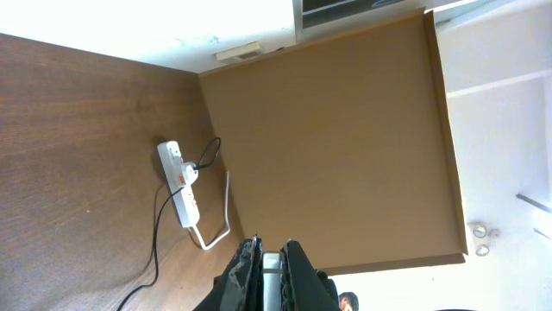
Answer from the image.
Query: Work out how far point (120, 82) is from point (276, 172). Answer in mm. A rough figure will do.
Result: 608
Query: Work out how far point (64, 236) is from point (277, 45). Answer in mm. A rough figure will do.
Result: 722
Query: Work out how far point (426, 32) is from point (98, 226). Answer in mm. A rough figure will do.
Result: 998
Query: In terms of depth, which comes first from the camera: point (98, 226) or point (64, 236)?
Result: point (64, 236)
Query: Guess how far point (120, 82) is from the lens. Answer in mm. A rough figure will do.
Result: 548
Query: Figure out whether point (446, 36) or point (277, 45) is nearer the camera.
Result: point (277, 45)
